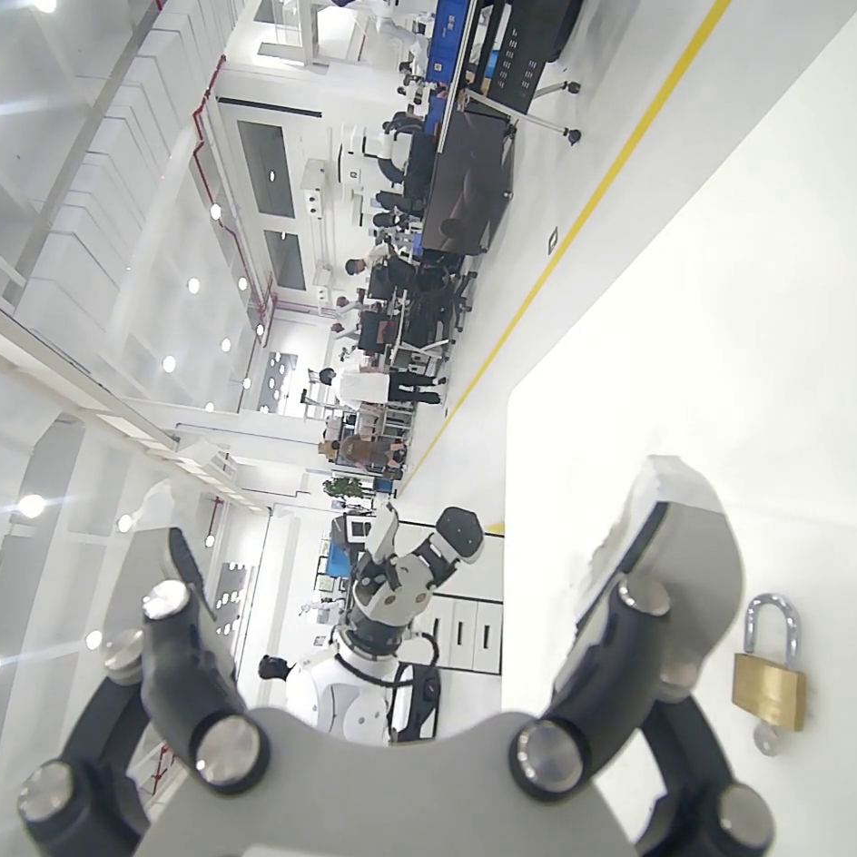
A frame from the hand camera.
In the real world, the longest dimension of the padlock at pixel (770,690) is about 0.079 m.
